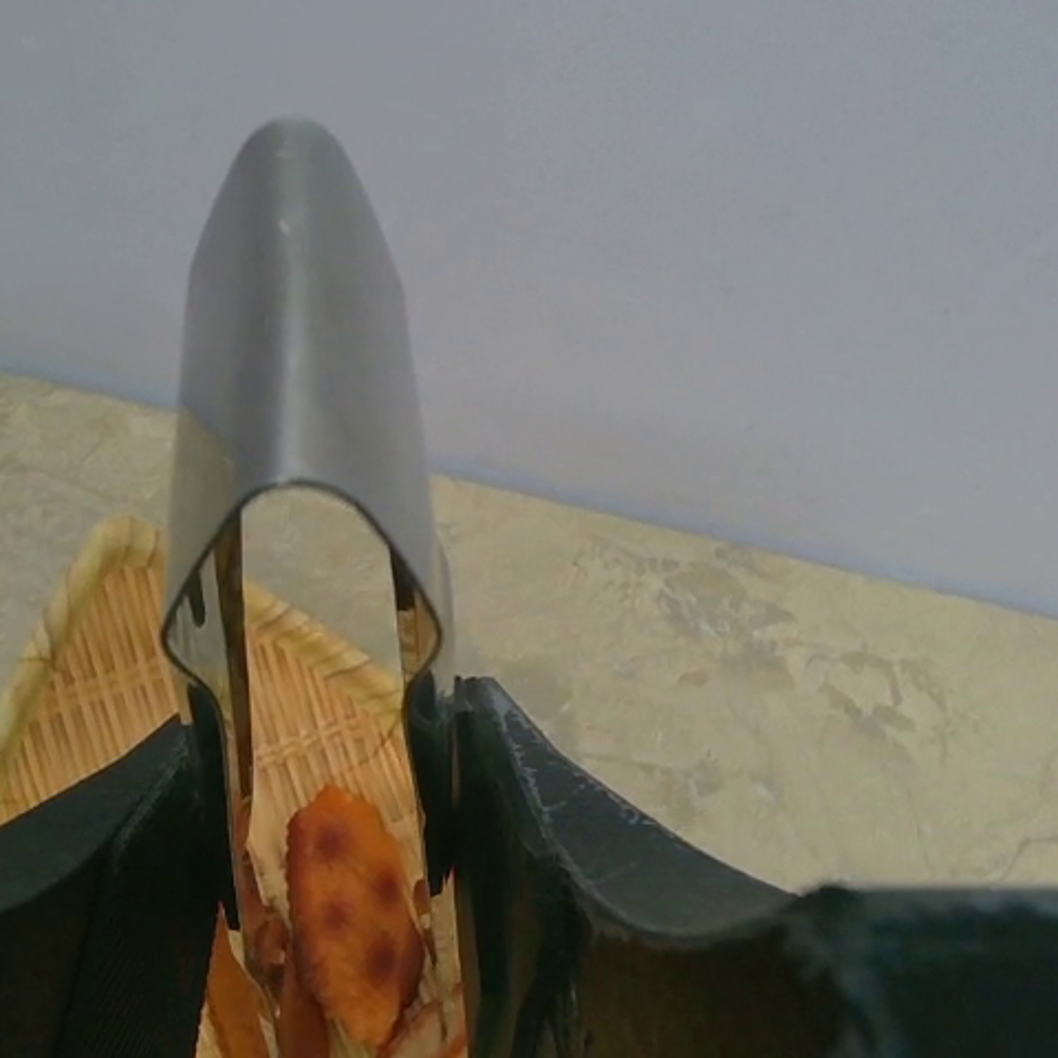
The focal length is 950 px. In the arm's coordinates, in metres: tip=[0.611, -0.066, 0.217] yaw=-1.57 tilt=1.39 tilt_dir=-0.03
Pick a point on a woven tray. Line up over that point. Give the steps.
Woven tray: at (91, 695)
Going straight down, the gripper lands at: (269, 904)
Offset right in the picture ≈ -0.061 m
Offset up in the picture ≈ 0.055 m
Picture right, in the arm's axes = (cos(yaw), sin(yaw)) = (cos(-1.57), sin(-1.57)) = (0.001, -1.000)
Picture up, in the arm's axes = (-sin(yaw), cos(yaw)) = (1.000, 0.001)
Move = offset right × picture right + offset up × picture up = -0.061 × (0.001, -1.000) + 0.055 × (1.000, 0.001) = (0.055, 0.061) m
Target = tip + move = (0.611, -0.066) + (0.055, 0.061) = (0.666, -0.005) m
Length of the move = √(0.055² + 0.061²) = 0.082 m
Lined up already (within 0.02 m)? 0.082 ≥ 0.02, so no
